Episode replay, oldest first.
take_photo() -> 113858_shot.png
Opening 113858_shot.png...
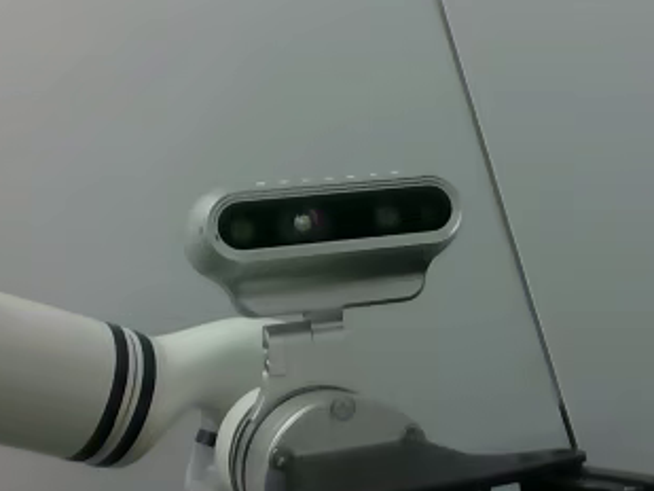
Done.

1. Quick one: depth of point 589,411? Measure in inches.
29.0 inches
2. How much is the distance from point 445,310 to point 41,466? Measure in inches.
9.5 inches
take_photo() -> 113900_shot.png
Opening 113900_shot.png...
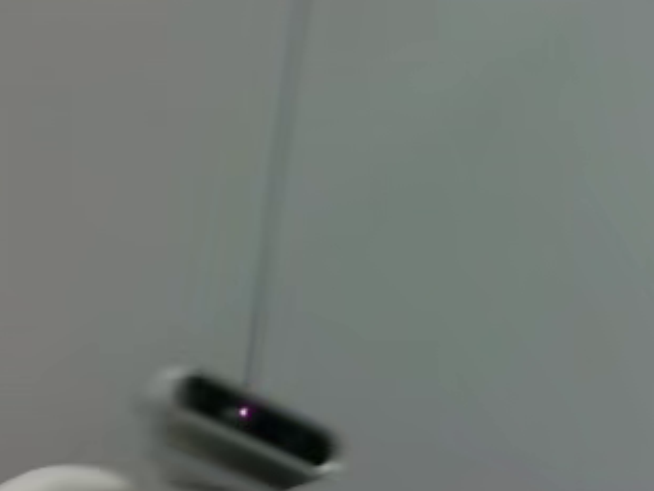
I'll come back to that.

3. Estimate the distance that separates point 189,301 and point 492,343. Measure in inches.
9.6 inches
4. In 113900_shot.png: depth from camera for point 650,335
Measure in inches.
41.3 inches
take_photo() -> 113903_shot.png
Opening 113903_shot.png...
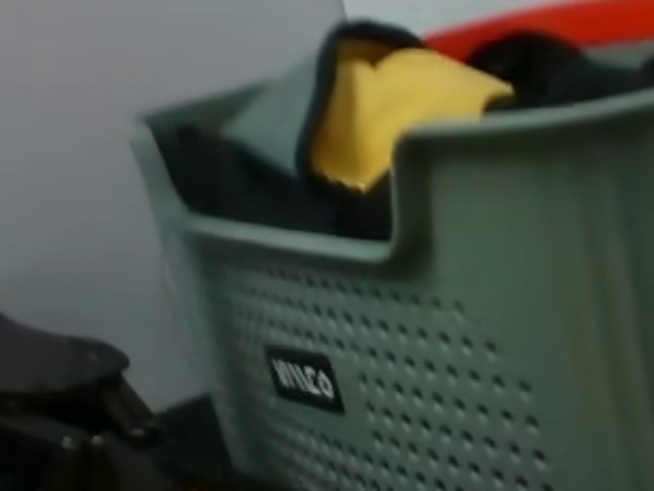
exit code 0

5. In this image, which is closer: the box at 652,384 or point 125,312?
the box at 652,384
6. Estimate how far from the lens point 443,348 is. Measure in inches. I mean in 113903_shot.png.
14.9 inches
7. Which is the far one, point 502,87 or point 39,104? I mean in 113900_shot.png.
point 502,87
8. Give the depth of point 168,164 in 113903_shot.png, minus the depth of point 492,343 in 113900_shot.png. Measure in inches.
-16.8 inches
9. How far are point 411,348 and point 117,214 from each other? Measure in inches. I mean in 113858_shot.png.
7.2 inches
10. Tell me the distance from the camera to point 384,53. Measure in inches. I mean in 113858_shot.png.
29.1 inches
